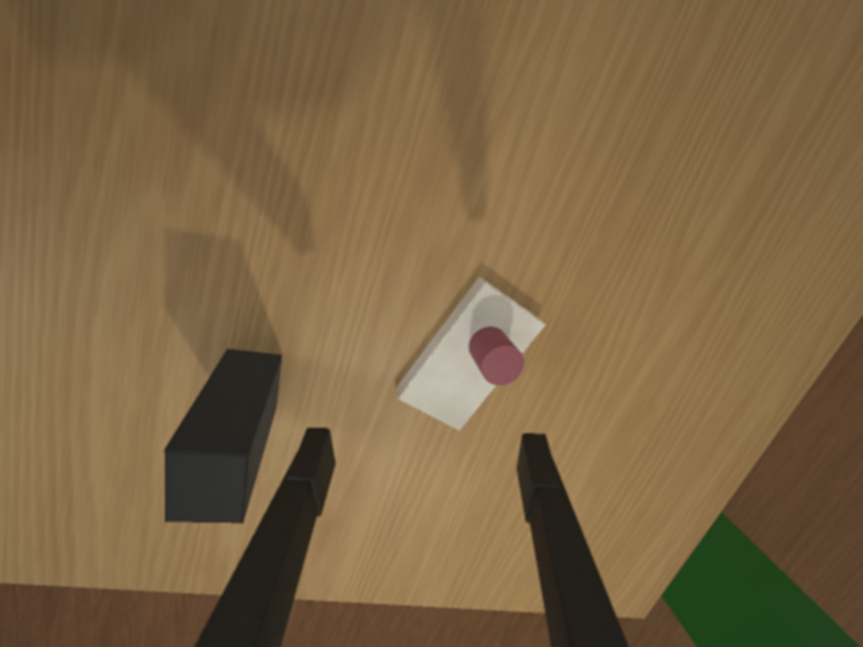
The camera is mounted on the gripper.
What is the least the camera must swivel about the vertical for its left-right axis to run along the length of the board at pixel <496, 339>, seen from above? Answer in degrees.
54
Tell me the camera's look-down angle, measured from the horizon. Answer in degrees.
65
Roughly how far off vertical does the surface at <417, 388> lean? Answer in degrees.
89
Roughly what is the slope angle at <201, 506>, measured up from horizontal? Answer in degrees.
0
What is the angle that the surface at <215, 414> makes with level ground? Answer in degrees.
90
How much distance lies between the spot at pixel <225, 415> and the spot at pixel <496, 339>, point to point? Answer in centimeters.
11.3
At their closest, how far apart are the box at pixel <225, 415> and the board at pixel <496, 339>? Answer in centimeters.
5.8
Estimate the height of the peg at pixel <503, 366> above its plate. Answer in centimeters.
2.2
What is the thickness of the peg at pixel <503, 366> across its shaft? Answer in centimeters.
2.0
